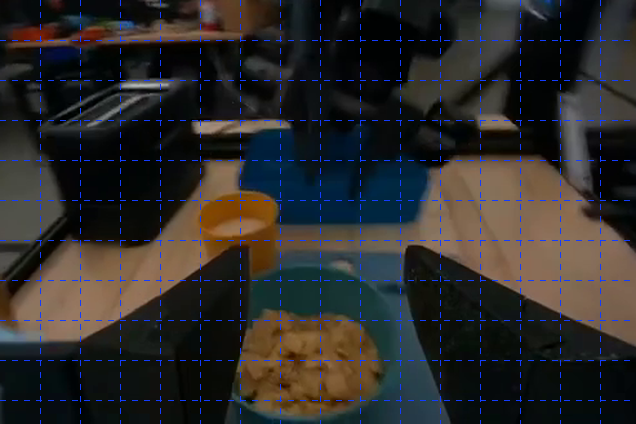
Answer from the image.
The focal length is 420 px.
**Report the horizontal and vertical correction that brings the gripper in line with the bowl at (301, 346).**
7 mm left / 172 mm down

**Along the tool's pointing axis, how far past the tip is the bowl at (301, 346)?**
Approximately 178 mm

